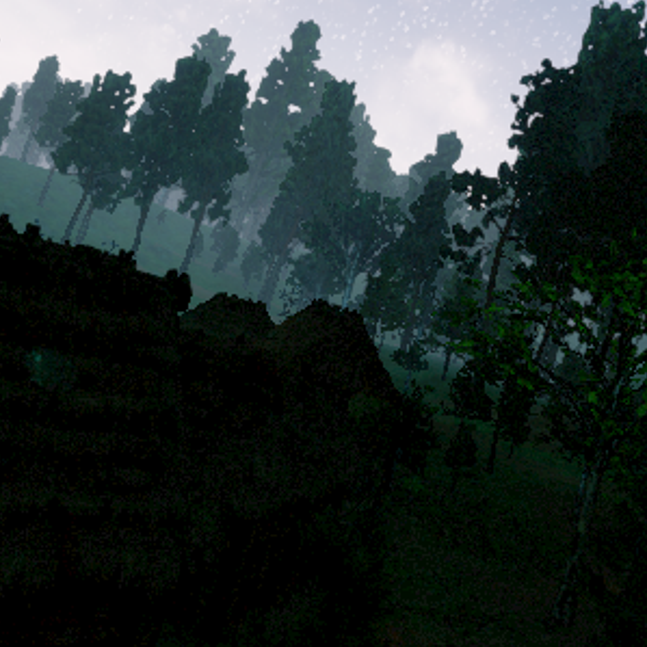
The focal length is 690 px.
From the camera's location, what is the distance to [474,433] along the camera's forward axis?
6015 centimetres

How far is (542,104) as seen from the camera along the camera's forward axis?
6793 centimetres

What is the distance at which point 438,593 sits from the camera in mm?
25773

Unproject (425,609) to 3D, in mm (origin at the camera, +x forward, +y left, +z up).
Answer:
(24600, -3581, -9178)

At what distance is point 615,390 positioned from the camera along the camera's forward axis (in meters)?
25.0

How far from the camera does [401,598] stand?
25023 millimetres

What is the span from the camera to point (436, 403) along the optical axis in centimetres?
6934

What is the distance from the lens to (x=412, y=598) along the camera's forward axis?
82.8 feet

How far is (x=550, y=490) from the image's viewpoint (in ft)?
136

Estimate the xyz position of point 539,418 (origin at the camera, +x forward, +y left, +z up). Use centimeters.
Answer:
(6735, -2125, -875)

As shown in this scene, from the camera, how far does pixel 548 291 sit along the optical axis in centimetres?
2200

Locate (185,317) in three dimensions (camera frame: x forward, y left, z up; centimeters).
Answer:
(5629, 1044, 98)
